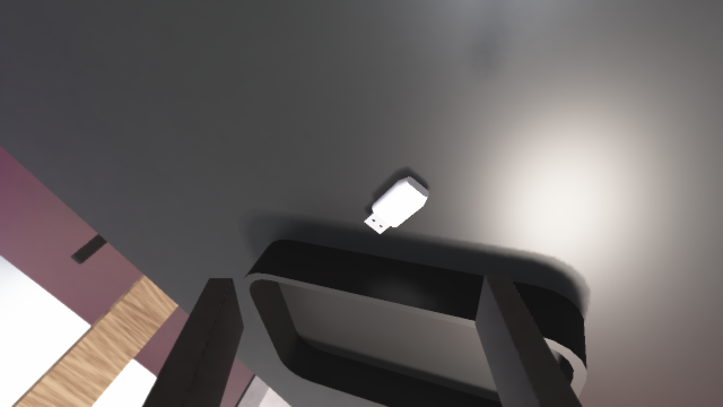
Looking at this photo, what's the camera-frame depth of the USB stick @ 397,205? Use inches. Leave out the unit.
8.1

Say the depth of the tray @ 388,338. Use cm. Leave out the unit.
30.0

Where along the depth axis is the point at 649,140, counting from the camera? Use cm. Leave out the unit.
15.1

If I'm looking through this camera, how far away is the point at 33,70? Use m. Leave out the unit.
0.257

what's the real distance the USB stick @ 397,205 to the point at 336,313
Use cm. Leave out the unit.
13.4

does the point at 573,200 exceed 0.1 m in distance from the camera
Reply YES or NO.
YES

